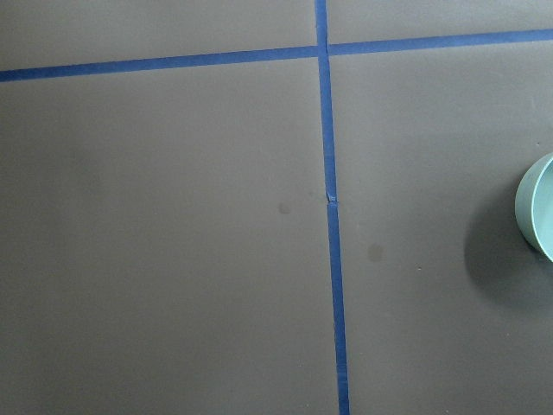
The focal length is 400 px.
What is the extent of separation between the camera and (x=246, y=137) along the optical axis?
1.185ft

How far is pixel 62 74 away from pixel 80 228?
13.9cm

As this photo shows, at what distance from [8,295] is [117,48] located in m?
0.25

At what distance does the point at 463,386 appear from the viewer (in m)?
0.37

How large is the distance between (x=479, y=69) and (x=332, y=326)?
0.870 feet

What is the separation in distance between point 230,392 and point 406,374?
0.17 metres

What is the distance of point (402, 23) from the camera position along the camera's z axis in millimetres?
352

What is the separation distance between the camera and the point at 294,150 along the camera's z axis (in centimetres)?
36.1

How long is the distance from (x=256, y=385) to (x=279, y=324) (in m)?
0.06

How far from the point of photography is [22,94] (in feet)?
1.18

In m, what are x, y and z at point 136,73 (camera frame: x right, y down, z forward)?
(-0.126, -0.122, 0.358)

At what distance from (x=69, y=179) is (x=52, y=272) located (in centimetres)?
8.8

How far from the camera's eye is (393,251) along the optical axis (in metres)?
0.37

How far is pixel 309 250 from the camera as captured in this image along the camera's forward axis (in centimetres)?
36.7

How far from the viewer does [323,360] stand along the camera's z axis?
374 millimetres

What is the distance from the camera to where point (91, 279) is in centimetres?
37.2

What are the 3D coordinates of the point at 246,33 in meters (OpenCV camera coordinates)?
(-0.027, -0.156, 0.355)

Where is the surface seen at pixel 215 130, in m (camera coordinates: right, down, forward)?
(-0.055, -0.072, 0.361)
